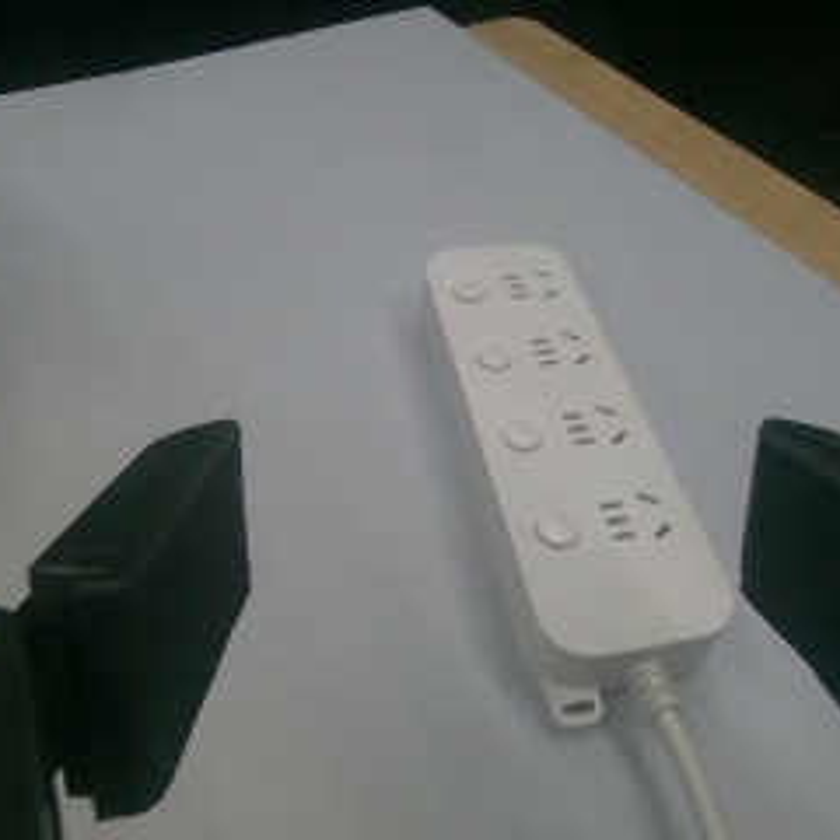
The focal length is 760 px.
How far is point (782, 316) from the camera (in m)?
0.385
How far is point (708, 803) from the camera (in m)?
0.214
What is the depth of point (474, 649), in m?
0.263
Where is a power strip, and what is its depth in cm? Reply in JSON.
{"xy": [617, 589], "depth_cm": 24.4}
